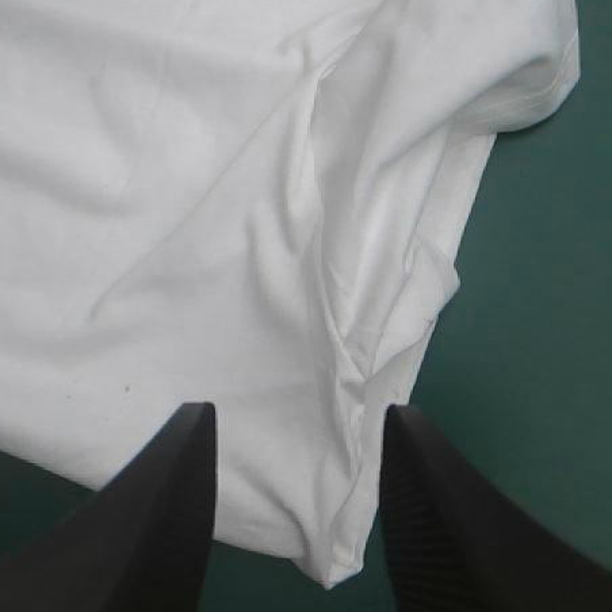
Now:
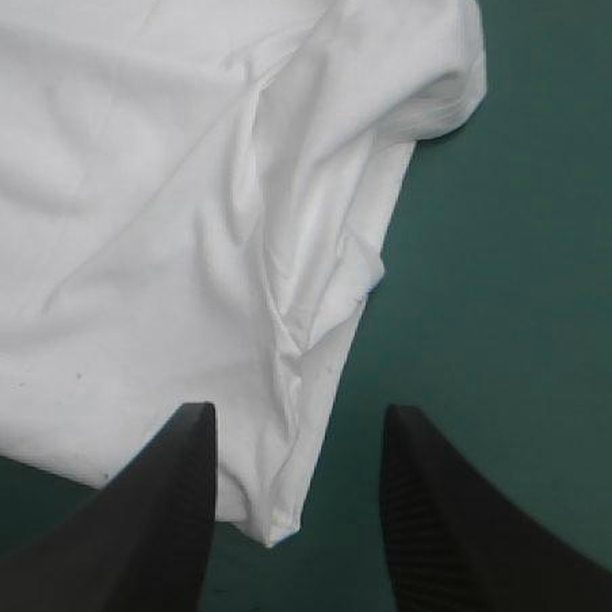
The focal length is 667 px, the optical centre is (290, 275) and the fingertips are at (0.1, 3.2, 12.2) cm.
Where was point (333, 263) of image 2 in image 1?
[401, 279]
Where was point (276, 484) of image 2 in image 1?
[336, 521]
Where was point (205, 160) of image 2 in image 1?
[258, 158]
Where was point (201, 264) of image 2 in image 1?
[253, 274]
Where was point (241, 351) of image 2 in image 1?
[297, 372]
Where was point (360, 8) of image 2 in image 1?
out of view
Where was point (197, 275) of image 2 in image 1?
[249, 286]
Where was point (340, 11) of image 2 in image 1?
out of view
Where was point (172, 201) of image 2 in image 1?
[223, 202]
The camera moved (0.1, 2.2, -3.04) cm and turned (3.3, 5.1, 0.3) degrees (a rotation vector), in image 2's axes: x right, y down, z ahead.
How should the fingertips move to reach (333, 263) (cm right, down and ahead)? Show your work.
In image 1: (401, 279)
Lens distortion: small
Without the rotation = (401, 279) rotated by (-3.3, -5.1, -0.3) degrees = (341, 317)
Shift in y = 317 - 263 = 54 px
Pixels from centre = 317 - 275 = 42 px
Depth = (focal length · move down - pixels from centre · move ahead) / shift = (667 · 2.2 - 42 · (-3.04)) / 54 = (1467.4 - (-127.68)) / 54 = 1595.08 / 54 = 29.5 cm
Right of the camera = (x - centre x) · depth / focal length = (333 - 290) · 29.5 / 667 = 1.9 cm
Down from the camera = (y - centre y) · depth / focal length = (263 - 275) · 29.5 / 667 = -0.5 cm
From the fingertips = (right, down, depth) - fingertips = (1.9, -0.5, 29.5) - (0.1, 3.2, 12.2) = (1.8, -3.7, 17.3) cm
If I closed now, would that point be between the fingertips? no
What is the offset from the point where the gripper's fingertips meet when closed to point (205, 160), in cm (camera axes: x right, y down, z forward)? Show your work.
In image 1: (258, 158)
Lens distortion: small
Without the rotation = (258, 158) rotated by (-3.3, -5.1, -0.3) degrees = (198, 197)
Shift in y = 197 - 160 = 37 px
Pixels from centre = 197 - 275 = -78 px
Depth = (focal length · move down - pixels from centre · move ahead) / shift = (667 · 2.2 - (-78) · (-3.04)) / 37 = (1467.4 - 237.12) / 37 = 1230.28 / 37 = 33.3 cm
Right of the camera = (x - centre x) · depth / focal length = (205 - 290) · 33.3 / 667 = -4.2 cm
Down from the camera = (y - centre y) · depth / focal length = (160 - 275) · 33.3 / 667 = -5.7 cm
From the fingertips = (right, down, depth) - fingertips = (-4.2, -5.7, 33.3) - (0.1, 3.2, 12.2) = (-4.3, -8.9, 21.1) cm
If I closed now, would that point be between the fingertips? no
